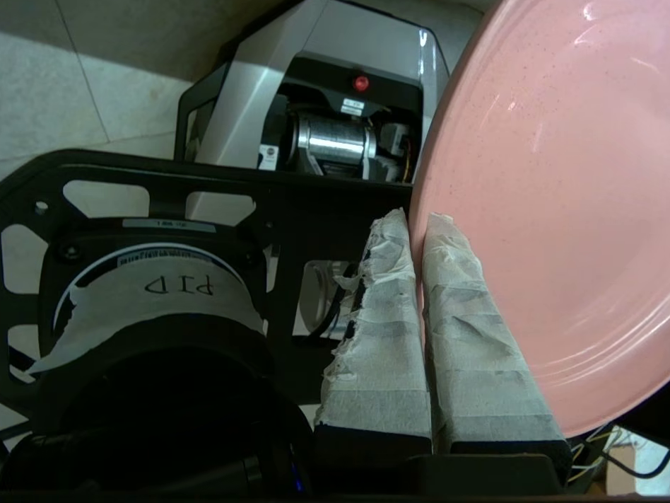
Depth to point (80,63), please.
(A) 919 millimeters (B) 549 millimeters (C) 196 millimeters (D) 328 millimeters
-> A
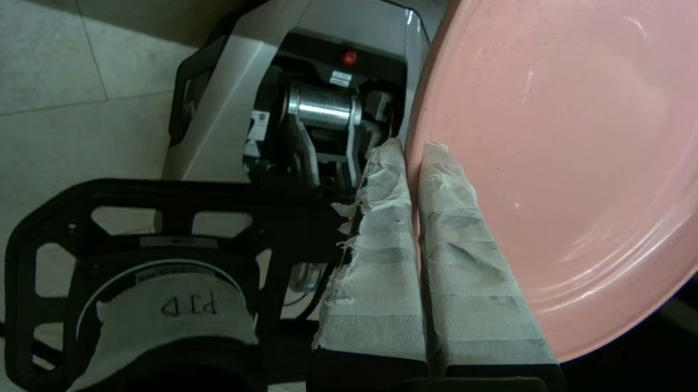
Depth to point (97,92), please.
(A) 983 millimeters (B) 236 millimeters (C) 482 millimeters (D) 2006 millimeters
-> A
